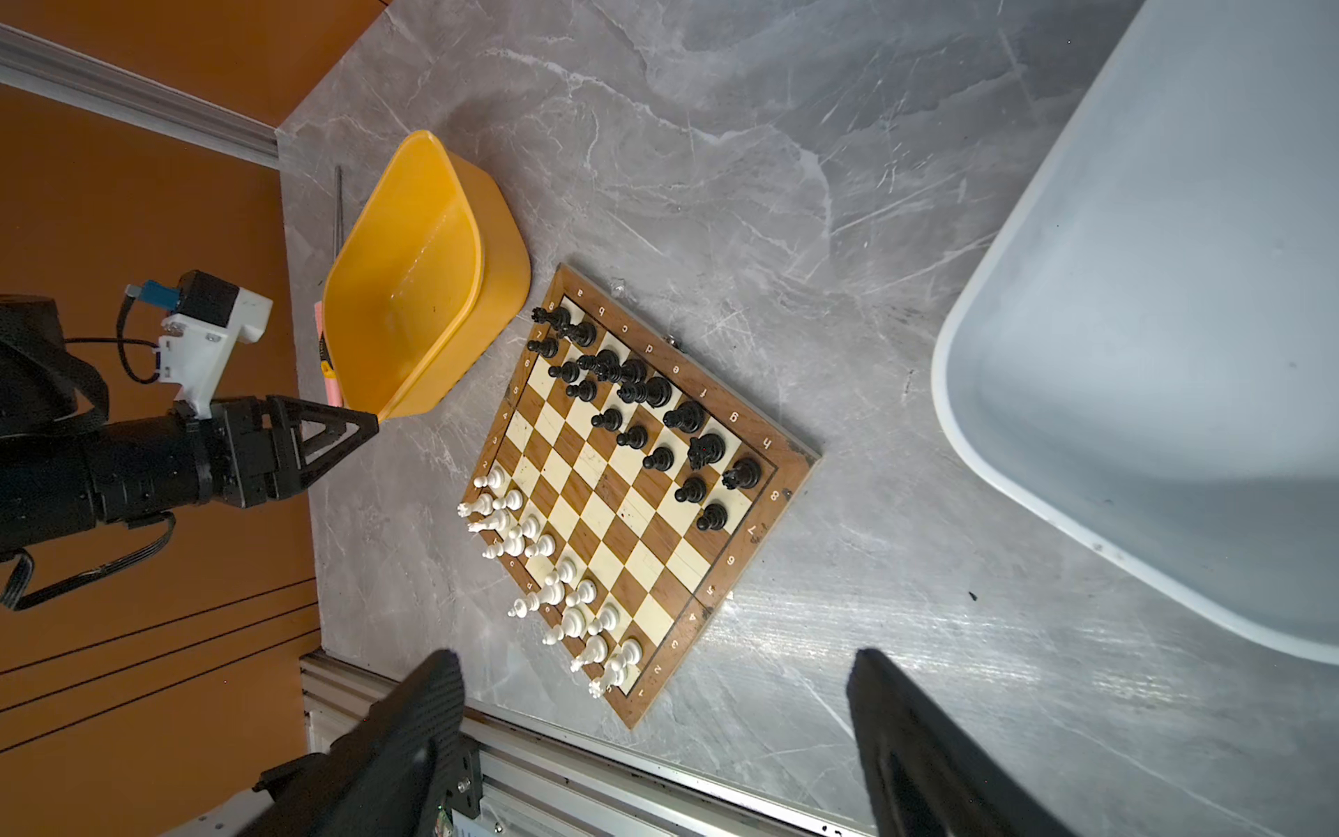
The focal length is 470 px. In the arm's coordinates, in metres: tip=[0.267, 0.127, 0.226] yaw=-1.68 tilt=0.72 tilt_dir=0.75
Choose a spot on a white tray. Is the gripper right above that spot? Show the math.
White tray: pixel (1159, 363)
Spot straight below the gripper: (854, 490)
Gap right in the image ≈ 0.124 m
Gap up in the image ≈ 0.065 m
Image right, in the arm's axes = (cos(yaw), sin(yaw)) = (cos(-1.68), sin(-1.68)) = (-0.109, -0.994)
Image up, in the arm's axes = (-sin(yaw), cos(yaw)) = (0.994, -0.109)
Move = gap right × image right + gap up × image up = 0.124 × (-0.109, -0.994) + 0.065 × (0.994, -0.109) = (0.051, -0.130) m
Goal = tip + move = (0.267, 0.127) + (0.051, -0.130) = (0.318, -0.003) m
Length of the move = √(0.051² + (-0.130)²) = 0.140 m
Lined up (within 0.02 m)? 0.140 ≥ 0.02, so no
